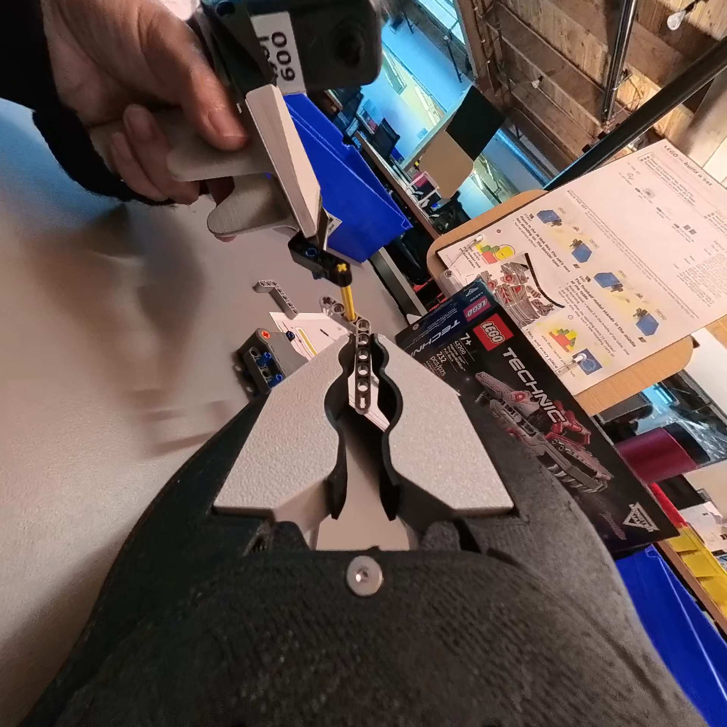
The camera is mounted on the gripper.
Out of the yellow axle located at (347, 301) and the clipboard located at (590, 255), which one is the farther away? the clipboard
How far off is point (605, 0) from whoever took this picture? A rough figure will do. approximately 336 cm
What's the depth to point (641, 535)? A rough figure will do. approximately 28 cm
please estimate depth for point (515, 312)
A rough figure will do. approximately 44 cm
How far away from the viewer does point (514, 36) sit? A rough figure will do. approximately 470 cm
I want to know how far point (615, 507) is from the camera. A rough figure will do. approximately 29 cm
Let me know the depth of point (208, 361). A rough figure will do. approximately 19 cm
